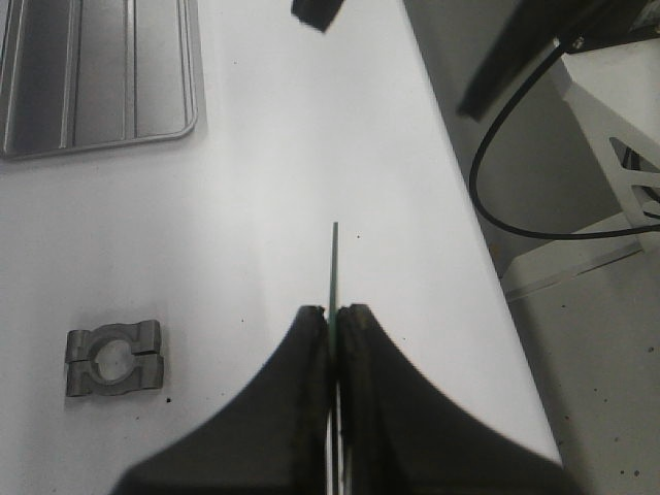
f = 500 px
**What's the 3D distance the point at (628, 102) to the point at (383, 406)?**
40.0 cm.

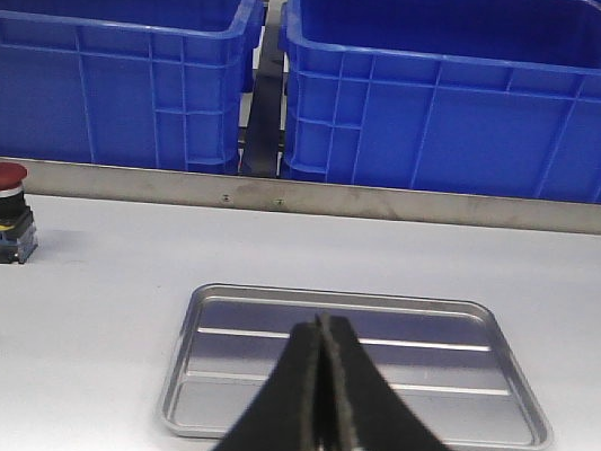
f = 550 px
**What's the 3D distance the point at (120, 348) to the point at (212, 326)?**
6.5 cm.

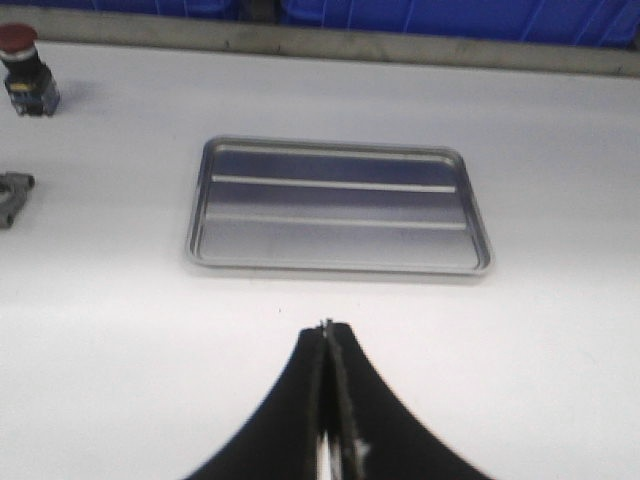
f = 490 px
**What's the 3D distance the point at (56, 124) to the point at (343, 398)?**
45.7 cm.

